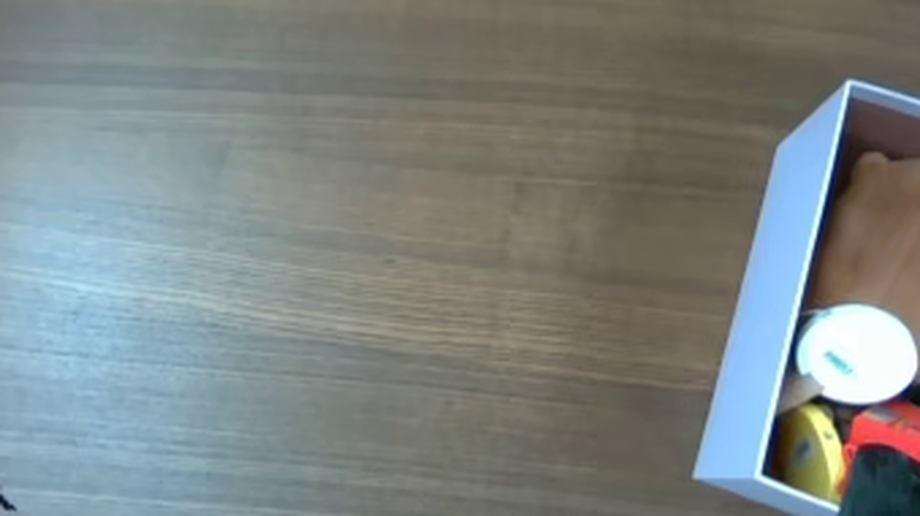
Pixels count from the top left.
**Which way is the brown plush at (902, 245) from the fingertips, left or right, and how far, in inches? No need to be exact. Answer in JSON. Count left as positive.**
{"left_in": -8}

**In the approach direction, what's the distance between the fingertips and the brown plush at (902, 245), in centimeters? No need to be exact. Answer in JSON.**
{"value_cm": 27}

